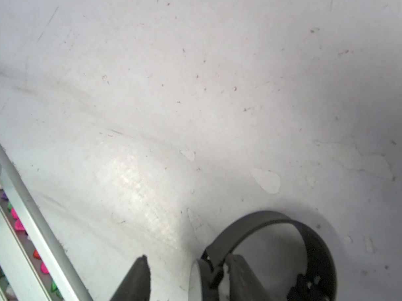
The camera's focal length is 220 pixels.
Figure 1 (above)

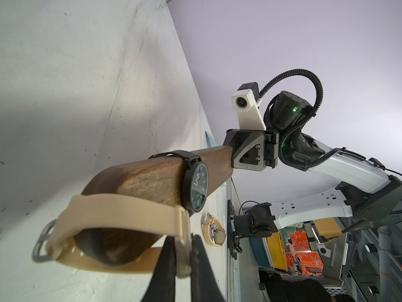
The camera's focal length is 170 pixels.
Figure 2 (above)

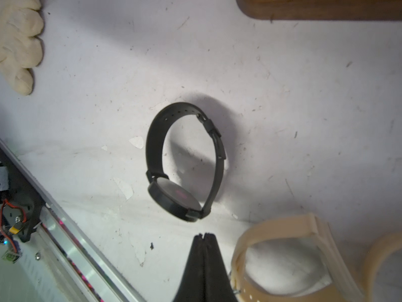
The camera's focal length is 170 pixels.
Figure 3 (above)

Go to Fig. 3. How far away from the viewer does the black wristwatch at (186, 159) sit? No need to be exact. approximately 141 millimeters
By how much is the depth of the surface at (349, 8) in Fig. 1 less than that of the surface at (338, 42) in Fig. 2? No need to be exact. 504 millimeters
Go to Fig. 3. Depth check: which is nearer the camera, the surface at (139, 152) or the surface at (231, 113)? the surface at (231, 113)
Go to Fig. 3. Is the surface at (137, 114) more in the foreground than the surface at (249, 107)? no
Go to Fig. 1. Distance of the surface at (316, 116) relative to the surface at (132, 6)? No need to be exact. approximately 134 millimeters
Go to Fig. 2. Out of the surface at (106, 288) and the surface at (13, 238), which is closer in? the surface at (13, 238)
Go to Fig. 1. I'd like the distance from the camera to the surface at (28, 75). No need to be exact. approximately 152 millimeters
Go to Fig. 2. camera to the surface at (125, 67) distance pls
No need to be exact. approximately 242 millimeters
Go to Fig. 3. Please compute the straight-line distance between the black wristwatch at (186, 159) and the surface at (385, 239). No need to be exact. approximately 127 millimeters
